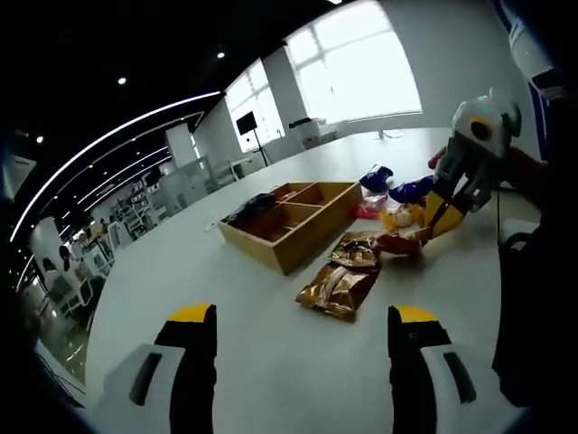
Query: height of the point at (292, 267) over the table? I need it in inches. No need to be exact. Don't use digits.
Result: zero inches
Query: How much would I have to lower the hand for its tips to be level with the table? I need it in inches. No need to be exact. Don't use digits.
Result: two inches
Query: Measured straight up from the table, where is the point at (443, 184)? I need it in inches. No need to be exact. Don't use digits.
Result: three inches
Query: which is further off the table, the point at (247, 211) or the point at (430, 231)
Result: the point at (247, 211)
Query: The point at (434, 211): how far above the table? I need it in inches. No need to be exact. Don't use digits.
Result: two inches
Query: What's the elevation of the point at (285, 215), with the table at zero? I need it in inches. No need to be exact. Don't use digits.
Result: one inch
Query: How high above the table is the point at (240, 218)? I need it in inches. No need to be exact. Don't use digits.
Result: two inches
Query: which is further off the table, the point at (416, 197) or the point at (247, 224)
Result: the point at (247, 224)
